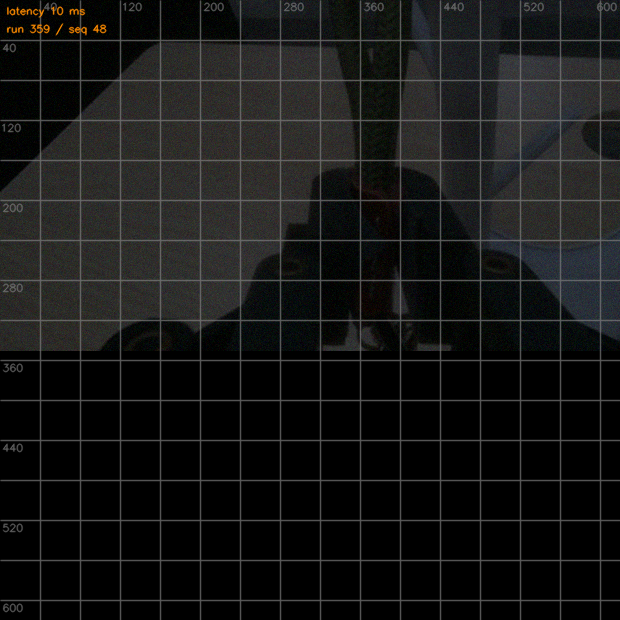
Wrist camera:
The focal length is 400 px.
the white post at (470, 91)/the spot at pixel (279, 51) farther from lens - the spot at pixel (279, 51)
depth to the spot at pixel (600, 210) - 238 mm
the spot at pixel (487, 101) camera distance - 127 mm
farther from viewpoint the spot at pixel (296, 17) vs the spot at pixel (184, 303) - the spot at pixel (296, 17)
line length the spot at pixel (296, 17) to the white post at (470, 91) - 1905 mm
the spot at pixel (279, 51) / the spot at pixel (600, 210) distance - 351 mm
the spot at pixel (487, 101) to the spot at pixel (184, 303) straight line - 246 mm
